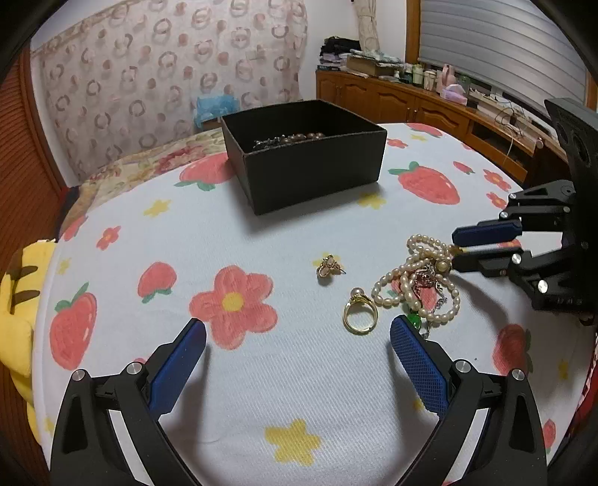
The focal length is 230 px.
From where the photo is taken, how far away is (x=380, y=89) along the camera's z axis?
1.238 metres

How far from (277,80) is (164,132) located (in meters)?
1.082

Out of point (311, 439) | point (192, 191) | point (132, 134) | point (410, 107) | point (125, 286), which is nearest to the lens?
point (311, 439)

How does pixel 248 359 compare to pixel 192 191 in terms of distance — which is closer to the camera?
pixel 248 359

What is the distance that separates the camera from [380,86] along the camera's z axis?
122.2 cm

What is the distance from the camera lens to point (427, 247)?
16.0 centimetres

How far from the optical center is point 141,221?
19.2cm

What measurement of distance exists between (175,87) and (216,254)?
197.5cm

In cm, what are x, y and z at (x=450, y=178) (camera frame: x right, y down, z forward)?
(19.0, -9.5, 23.0)

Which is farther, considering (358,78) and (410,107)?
(358,78)

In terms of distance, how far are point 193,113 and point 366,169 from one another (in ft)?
6.499

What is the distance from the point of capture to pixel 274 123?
242mm

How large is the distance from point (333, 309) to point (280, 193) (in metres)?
0.099

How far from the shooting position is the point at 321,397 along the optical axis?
10.1cm

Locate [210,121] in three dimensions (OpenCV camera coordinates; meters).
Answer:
(-0.686, -1.032, 1.482)

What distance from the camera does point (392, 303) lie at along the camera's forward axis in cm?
13.2

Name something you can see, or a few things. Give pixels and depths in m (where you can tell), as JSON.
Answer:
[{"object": "worktop", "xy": [261, 392], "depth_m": 0.103}, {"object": "open black box", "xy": [310, 164], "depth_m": 0.168}, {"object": "small gold earring", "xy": [328, 266], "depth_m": 0.143}, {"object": "green stone pendant", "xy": [413, 321]}, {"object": "pearl necklace", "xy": [419, 277]}]

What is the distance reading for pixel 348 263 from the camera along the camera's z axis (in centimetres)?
15.4
